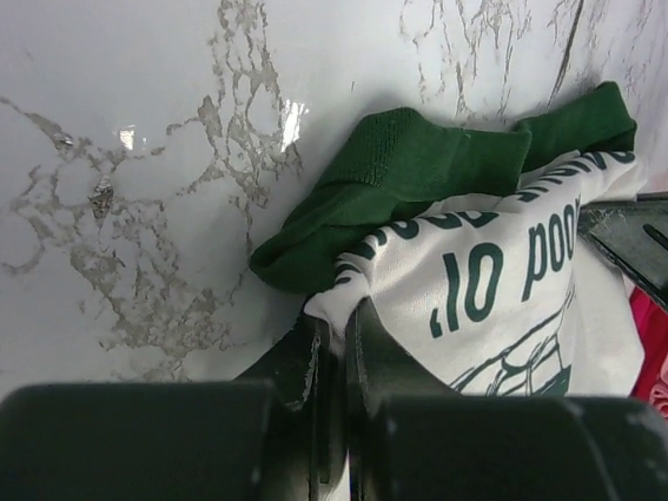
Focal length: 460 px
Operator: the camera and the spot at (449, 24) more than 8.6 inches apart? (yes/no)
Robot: No
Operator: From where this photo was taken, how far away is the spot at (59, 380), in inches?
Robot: 4.2 inches
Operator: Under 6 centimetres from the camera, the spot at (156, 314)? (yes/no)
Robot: No
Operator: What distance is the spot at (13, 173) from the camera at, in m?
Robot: 0.086 metres
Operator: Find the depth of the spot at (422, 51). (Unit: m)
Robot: 0.140 metres
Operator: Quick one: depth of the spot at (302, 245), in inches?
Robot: 5.1 inches
